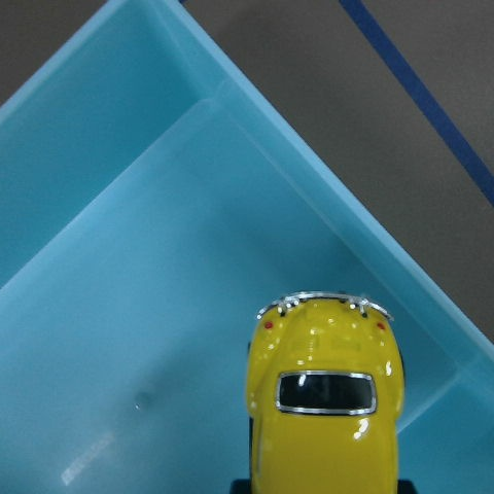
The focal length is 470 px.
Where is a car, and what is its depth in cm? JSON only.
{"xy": [324, 383], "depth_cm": 12.6}
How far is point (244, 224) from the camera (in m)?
0.280
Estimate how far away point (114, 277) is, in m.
0.282
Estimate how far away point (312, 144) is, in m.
0.281
